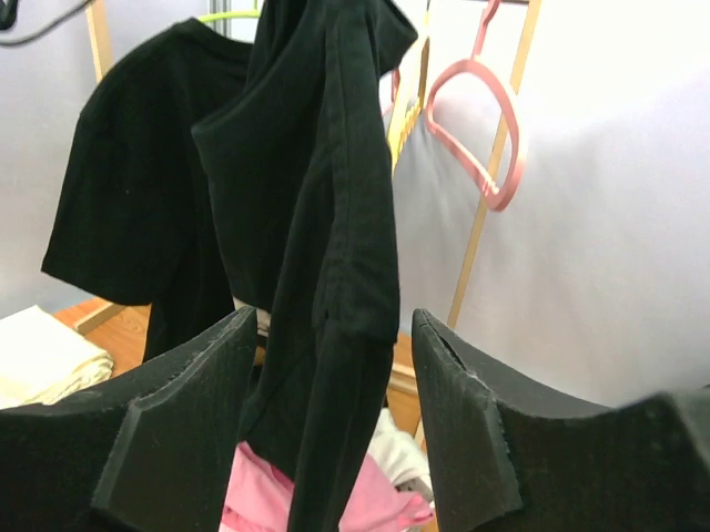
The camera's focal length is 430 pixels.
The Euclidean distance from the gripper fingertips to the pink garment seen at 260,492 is 290 mm.
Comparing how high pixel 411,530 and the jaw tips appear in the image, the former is lower.
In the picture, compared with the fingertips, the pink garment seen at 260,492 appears lower.
